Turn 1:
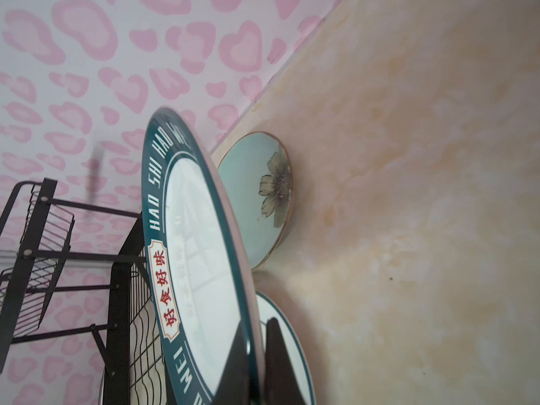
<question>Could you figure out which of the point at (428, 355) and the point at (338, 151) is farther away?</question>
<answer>point at (338, 151)</answer>
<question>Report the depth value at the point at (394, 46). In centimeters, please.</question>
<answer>25.1</answer>
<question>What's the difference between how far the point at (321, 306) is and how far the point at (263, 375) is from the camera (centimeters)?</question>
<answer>17.8</answer>
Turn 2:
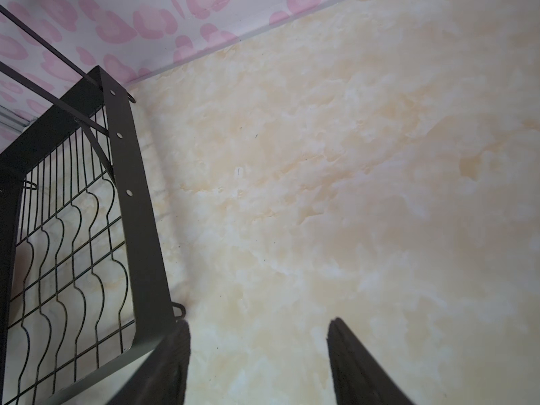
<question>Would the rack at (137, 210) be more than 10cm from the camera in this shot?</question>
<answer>yes</answer>
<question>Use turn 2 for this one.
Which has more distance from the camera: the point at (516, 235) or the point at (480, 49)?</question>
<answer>point at (480, 49)</answer>
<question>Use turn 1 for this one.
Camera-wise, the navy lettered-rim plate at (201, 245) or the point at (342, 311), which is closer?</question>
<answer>navy lettered-rim plate at (201, 245)</answer>
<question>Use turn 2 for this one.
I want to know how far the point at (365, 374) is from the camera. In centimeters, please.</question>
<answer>6.7</answer>
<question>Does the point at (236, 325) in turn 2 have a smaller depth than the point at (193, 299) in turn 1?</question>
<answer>no</answer>
